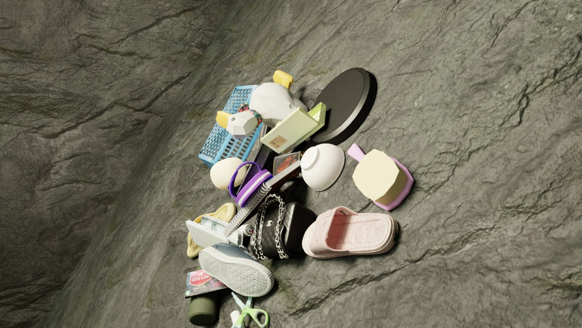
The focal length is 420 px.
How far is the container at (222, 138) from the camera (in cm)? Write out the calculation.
Opposite edges: (255, 84), (210, 168)
Real span across the view: about 34.5 cm
Span in pixels = sqrt((255 - 210)^2 + (168 - 84)^2) = 95 px
Depth = focal length * real span / span in pixels = 420 * 34.5 / 95 = 152.5 cm
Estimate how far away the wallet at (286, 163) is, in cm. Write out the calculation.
Opposite edges: (272, 173), (301, 173)
Real span across the view: about 7.7 cm
Span in pixels = 301 - 272 = 29 px
Depth = focal length * real span / span in pixels = 420 * 7.7 / 29 = 111.5 cm
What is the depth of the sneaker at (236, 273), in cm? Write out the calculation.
Opposite edges: (203, 248), (269, 291)
Real span across the view: about 19.1 cm
Span in pixels = sqrt((269 - 203)^2 + (291 - 248)^2) = 79 px
Depth = focal length * real span / span in pixels = 420 * 19.1 / 79 = 101.5 cm
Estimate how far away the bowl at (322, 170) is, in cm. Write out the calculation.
Opposite edges: (321, 143), (321, 191)
Real span across the view: about 11.3 cm
Span in pixels = 191 - 143 = 48 px
Depth = focal length * real span / span in pixels = 420 * 11.3 / 48 = 98.9 cm
